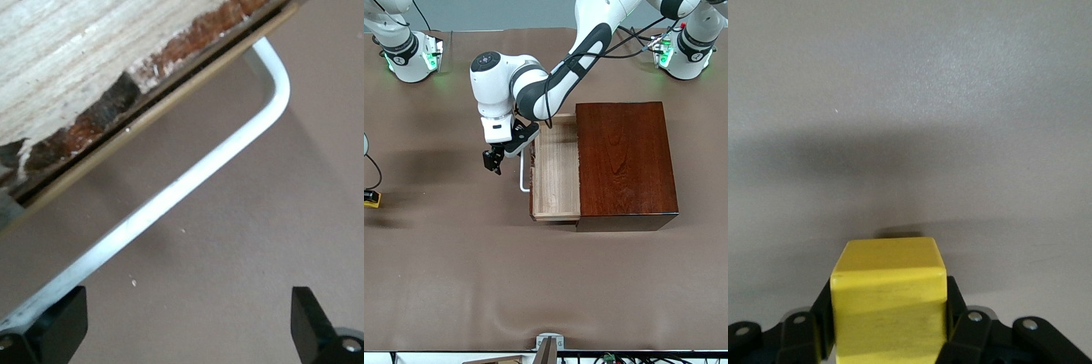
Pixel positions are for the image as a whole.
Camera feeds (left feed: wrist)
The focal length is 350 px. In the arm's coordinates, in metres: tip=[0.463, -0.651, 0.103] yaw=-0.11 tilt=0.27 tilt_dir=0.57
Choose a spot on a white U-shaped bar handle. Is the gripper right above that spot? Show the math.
White U-shaped bar handle: pixel (186, 189)
Spot straight below the gripper: (165, 269)
Error right in the picture ≈ -0.005 m (measured in the arm's xy plane; from this camera angle, the point appears right of the landing spot)
Error up in the picture ≈ 0.055 m
Picture right, in the arm's axes = (cos(yaw), sin(yaw)) = (cos(-0.11), sin(-0.11)) = (0.994, -0.110)
Picture up, in the arm's axes = (-sin(yaw), cos(yaw)) = (0.110, 0.994)
Move = error right × picture right + error up × picture up = -0.005 × (0.994, -0.110) + 0.055 × (0.110, 0.994) = (0.001, 0.055) m
New position = tip + move = (0.463, -0.651) + (0.001, 0.055) = (0.464, -0.596) m
Length of the move = √(0.001² + 0.055²) = 0.055 m
Lined up (within 0.02 m)? 0.055 ≥ 0.02, so no
